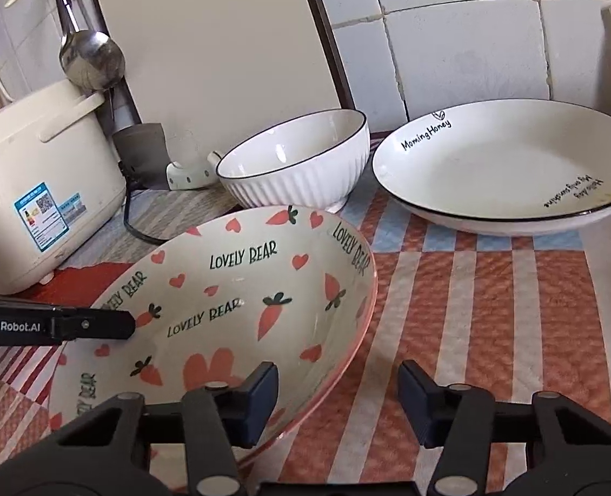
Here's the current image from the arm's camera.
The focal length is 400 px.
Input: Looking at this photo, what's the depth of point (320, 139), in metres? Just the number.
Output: 0.330
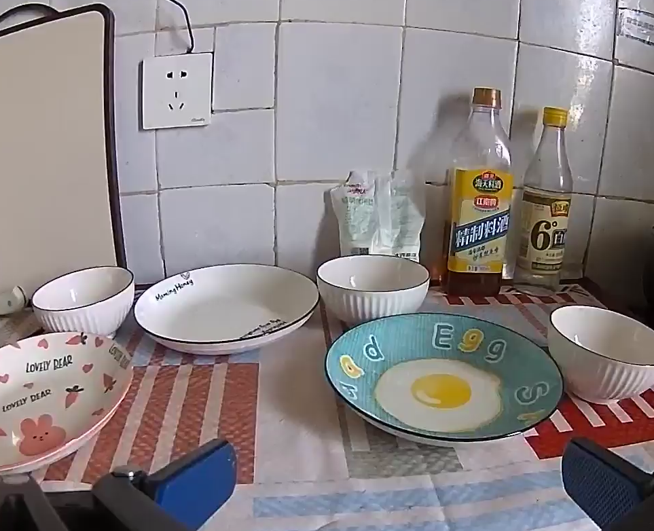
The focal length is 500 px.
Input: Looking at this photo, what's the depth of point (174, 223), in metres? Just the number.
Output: 0.636
